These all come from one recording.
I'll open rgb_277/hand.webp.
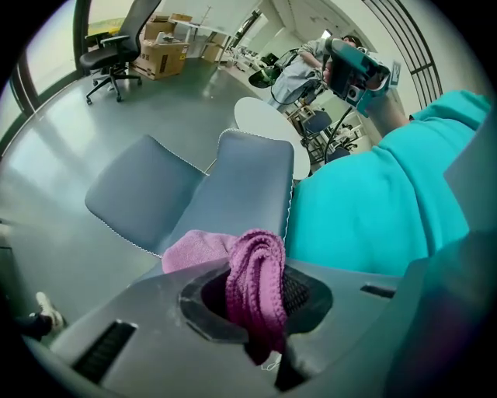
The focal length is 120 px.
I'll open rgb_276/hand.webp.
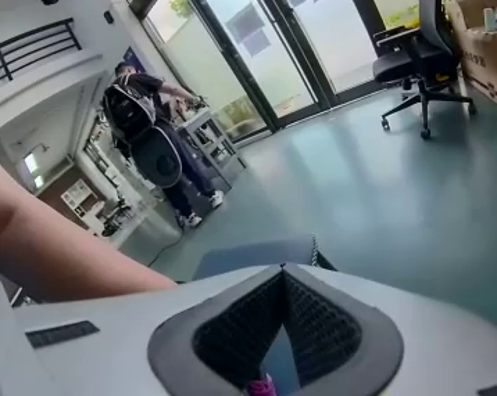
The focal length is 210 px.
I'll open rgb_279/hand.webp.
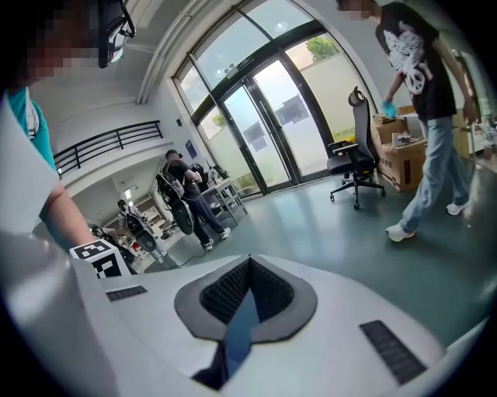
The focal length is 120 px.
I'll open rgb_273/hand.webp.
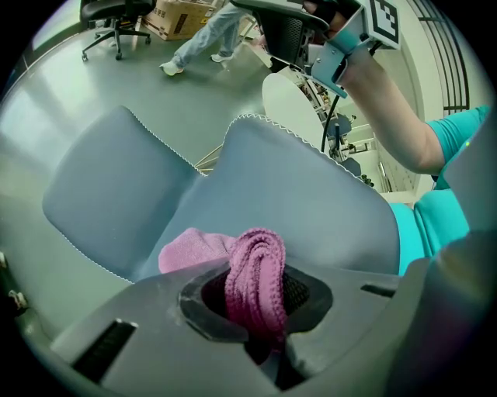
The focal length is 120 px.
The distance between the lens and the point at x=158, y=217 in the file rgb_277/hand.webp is 35.0 cm.
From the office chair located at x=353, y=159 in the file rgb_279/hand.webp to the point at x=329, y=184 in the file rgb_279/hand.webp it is 90.9 cm.
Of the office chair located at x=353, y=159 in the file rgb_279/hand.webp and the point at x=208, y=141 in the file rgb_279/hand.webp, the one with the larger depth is the point at x=208, y=141 in the file rgb_279/hand.webp.
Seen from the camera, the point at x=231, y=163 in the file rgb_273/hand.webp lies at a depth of 17.9 cm.
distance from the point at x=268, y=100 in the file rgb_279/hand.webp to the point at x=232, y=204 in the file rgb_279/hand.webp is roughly 209.5 cm
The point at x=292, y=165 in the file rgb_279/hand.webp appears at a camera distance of 222.4 cm.
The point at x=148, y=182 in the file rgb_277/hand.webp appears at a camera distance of 35.3 cm.
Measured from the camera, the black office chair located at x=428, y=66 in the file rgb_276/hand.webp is 75.0 cm away.
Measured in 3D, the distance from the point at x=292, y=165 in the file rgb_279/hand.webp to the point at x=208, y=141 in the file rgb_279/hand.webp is 228.0 cm.
